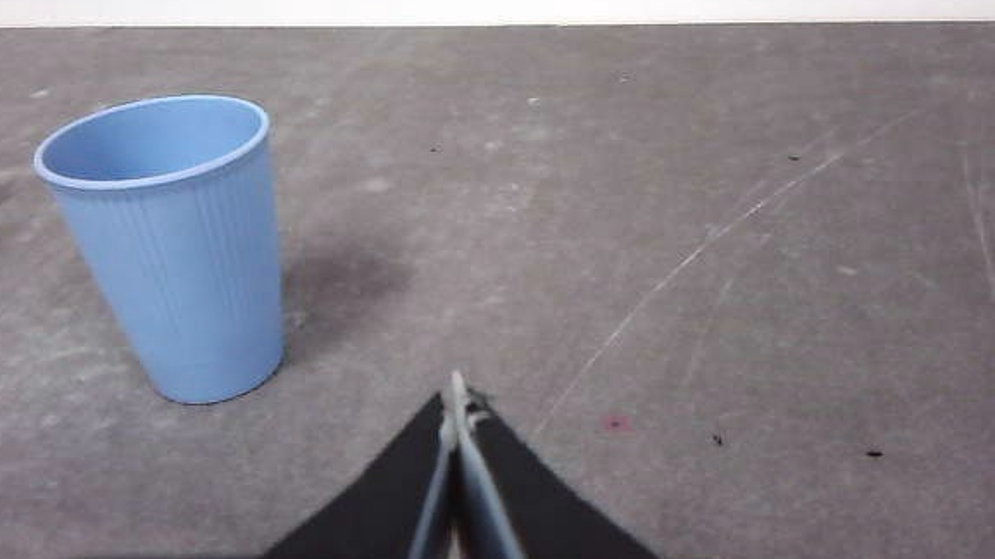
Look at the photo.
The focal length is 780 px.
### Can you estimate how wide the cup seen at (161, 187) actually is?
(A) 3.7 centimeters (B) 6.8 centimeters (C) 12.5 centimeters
(B) 6.8 centimeters

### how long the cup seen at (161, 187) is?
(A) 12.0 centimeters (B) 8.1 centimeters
(A) 12.0 centimeters

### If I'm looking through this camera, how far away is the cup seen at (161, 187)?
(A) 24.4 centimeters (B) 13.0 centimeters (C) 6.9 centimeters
(A) 24.4 centimeters

